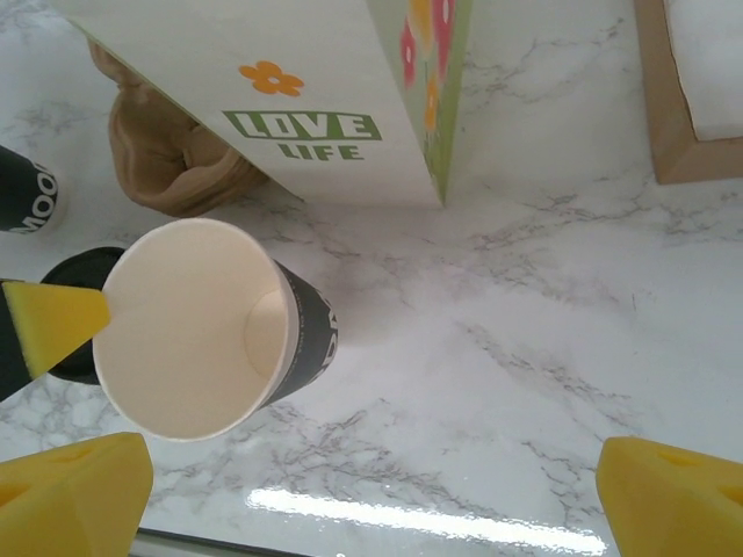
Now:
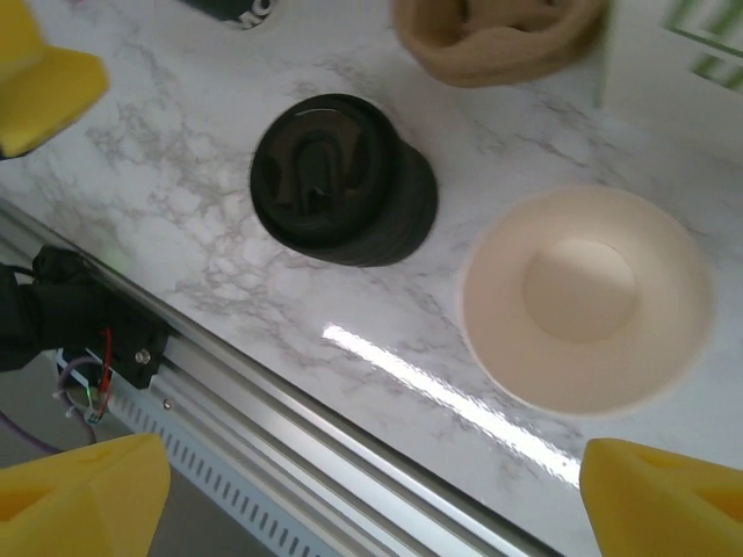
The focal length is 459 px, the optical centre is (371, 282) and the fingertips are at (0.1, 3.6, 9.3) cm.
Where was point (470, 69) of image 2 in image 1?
[185, 201]
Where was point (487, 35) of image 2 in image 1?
[185, 175]
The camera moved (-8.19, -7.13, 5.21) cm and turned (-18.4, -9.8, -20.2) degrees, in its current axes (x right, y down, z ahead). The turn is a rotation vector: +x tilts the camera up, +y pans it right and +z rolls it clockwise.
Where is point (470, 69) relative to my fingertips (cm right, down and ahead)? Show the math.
Match in image 1: (185, 201)
Lens distortion: small
Without the rotation = (185, 201) rotated by (18.4, 9.8, 20.2) degrees = (321, -9)
Disparity in x = 321 − 470 = -149 px
Pixels from centre = 321 − 371 = -50 px
Depth = (focal length × move right − pixels from centre × move ahead) / disparity = (459 × (-8.19) − (-50) × 5.21) / (-149) = (-3759.21 − (-260.5)) / (-149) = -3498.71 / (-149) = 23.5 cm
Right of the camera = (x − centre x) × depth / focal length = (470 − 371) × 23.5 / 459 = 5.1 cm
Down from the camera = (y − centre y) × depth / focal length = (69 − 282) × 23.5 / 459 = -10.9 cm
Offset = (right, down, depth) − fingertips = (5.1, -10.9, 23.5) − (0.1, 3.6, 9.3) = (5.0, -14.5, 14.2) cm
If I closed now, would that point be between the fingertips? no
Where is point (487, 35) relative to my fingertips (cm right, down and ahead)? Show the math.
Match in image 1: (185, 175)
Lens distortion: small
Without the rotation = (185, 175) rotated by (18.4, 9.8, 20.2) degrees = (329, -41)
Disparity in x = 329 − 487 = -158 px
Pixels from centre = 329 − 371 = -42 px
Depth = (focal length × move right − pixels from centre × move ahead) / disparity = (459 × (-8.19) − (-42) × 5.21) / (-158) = (-3759.21 − (-218.82)) / (-158) = -3540.39 / (-158) = 22.4 cm
Right of the camera ≈ 5.7 cm
Down from the camera ≈ -12.2 cm
Offset = (right, down, depth) − fingertips = (5.7, -12.2, 22.4) − (0.1, 3.6, 9.3) = (5.6, -15.8, 13.1) cm
If I closed now, would that point be between the fingertips? no
